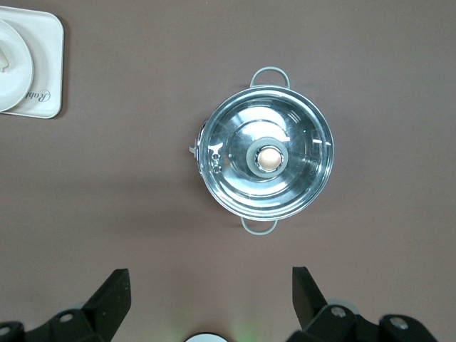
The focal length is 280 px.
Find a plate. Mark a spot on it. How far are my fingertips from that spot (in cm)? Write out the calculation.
Where the fingertips would meet: at (211, 272), depth ≈ 16.4 cm
Plate: at (16, 78), depth ≈ 59.8 cm
Forward = object depth - fingertip depth = 59.8 - 16.4 = 43.4 cm
Right of the fingertips ≈ -45.5 cm
Down from the fingertips ≈ -26.6 cm
Straight-line distance = √(forward² + right² + down²) = √(43.4² + (-45.5)² + (-26.6)²) = 68.3 cm
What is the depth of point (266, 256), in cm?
66.0
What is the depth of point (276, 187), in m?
0.580
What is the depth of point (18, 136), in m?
0.622
